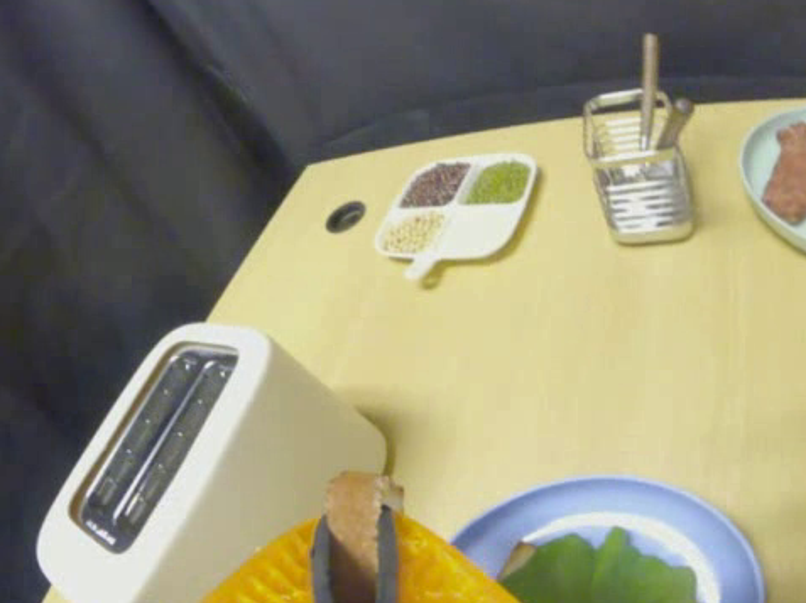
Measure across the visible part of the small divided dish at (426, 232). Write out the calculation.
Real size ≈ 18.0 cm
Edges: (373, 239), (535, 183)
Apparent size = √((535 − 373)² + (239 − 183)²) = 171 px
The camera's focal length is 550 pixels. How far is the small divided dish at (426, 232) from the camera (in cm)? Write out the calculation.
Distance from the camera = focal length × real size / apparent size = 550 × 18.0 / 171 = 57.9 cm
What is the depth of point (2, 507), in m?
0.62
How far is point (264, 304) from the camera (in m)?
0.64
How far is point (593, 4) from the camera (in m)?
0.52
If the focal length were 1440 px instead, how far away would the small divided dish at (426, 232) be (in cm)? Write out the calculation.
Distance from the camera = focal length × real size / apparent size = 1440 × 18.0 / 171 = 151.6 cm
